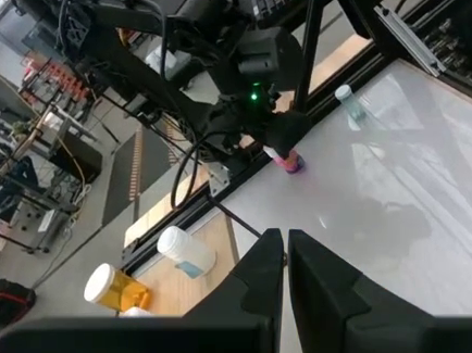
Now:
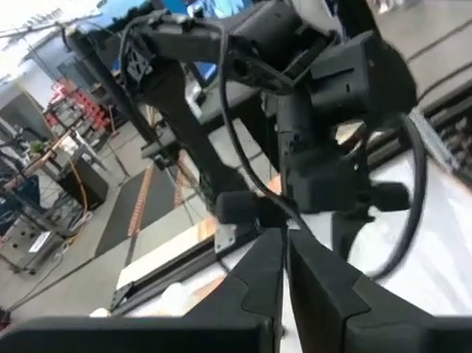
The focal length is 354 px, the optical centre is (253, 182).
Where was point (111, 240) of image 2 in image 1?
[115, 208]
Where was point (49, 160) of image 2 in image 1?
[36, 139]
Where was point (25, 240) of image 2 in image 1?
[32, 221]
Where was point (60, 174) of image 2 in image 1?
[50, 151]
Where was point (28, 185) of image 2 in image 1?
[22, 167]
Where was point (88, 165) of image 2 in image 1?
[77, 138]
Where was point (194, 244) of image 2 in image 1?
[190, 193]
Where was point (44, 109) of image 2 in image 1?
[18, 88]
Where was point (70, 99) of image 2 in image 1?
[43, 73]
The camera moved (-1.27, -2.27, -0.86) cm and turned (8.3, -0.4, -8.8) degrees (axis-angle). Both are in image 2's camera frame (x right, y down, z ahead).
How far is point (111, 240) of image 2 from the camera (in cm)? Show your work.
In image 1: (115, 208)
Lens distortion: small
Corrected for the turn = (115, 208) rotated by (-8.3, 0.4, 8.8) degrees = (109, 238)
Shift in x = 109 - 111 = -2 px, too small to triangulate
Depth by eye ≈ 319.9 cm
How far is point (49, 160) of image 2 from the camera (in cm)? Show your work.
In image 1: (36, 139)
Lens distortion: small
Corrected for the turn = (36, 139) rotated by (-8.3, 0.4, 8.8) degrees = (47, 158)
Shift in x = 47 - 49 = -2 px, too small to triangulate
Depth by eye ≈ 394.4 cm
